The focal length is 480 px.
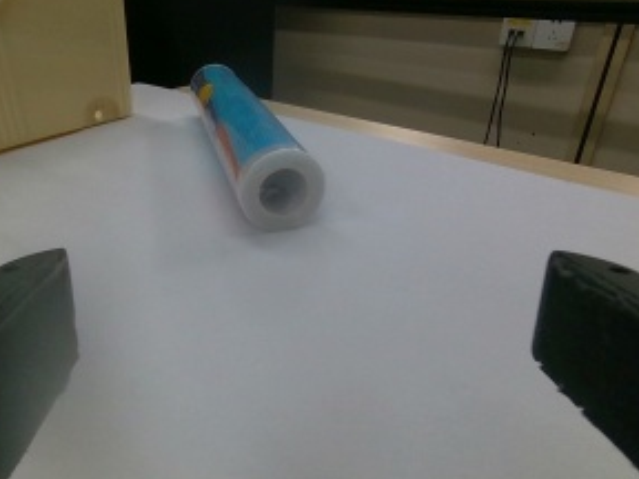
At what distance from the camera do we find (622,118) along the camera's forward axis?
4.583 ft

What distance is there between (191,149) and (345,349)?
0.296m

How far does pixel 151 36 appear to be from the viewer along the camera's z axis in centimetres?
102.9

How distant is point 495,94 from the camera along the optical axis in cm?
151.3

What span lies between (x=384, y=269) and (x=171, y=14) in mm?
977

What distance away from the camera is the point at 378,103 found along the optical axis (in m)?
1.710

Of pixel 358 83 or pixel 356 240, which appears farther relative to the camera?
pixel 358 83

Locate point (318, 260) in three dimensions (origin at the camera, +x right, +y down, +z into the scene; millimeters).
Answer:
(-2, 13, 301)

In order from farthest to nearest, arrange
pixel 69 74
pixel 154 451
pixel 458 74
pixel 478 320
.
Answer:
pixel 458 74 → pixel 69 74 → pixel 478 320 → pixel 154 451

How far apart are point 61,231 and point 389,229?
0.230m

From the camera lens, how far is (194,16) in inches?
42.44

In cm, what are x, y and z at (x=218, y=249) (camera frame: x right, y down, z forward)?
(-6.6, 0.6, 30.9)

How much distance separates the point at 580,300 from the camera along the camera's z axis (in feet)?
0.276

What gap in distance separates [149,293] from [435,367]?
157 mm

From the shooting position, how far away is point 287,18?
173.8 cm

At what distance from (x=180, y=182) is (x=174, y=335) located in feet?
0.612

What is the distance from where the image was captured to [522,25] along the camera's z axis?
4.543 ft

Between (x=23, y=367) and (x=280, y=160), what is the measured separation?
9.90 inches

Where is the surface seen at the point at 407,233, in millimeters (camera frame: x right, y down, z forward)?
(57, -4, 331)

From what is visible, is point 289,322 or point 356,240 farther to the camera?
point 356,240

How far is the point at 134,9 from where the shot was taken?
0.979 m

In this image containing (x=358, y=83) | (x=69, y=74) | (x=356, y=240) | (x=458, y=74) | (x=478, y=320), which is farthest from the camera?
(x=358, y=83)

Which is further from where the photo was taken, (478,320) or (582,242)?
(582,242)
